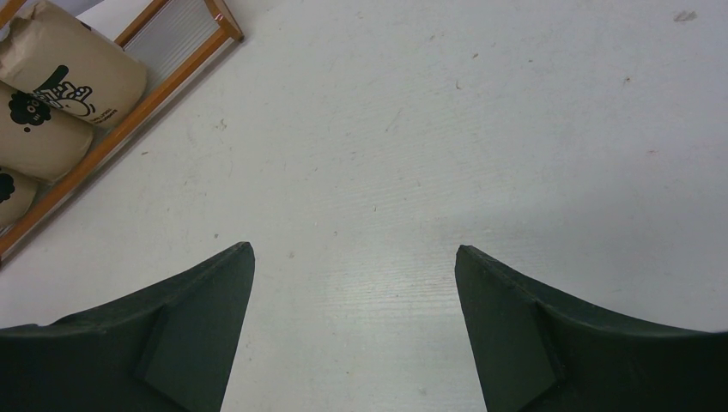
**Question:** what's the side-to-side gap from the fingers to the brown roll at x=64, y=64
Answer in millimeters. Positive means right.
**Answer:** -310

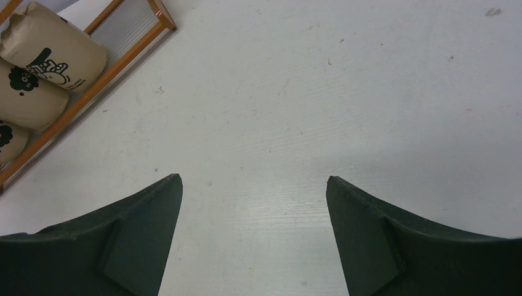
**Question:** what's the side-to-side gap from the fingers to the brown roll at x=46, y=46
Answer in millimeters. Positive means right.
**Answer:** -310

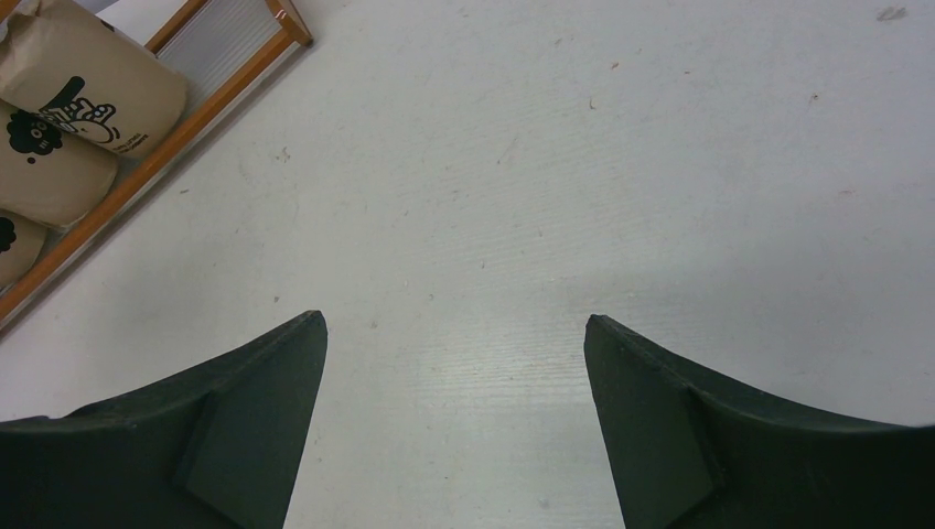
**Question:** what's the side-to-side gap from the fingers to the brown roll at x=83, y=77
Answer in millimeters. Use signs: + is right.
**Answer:** -308

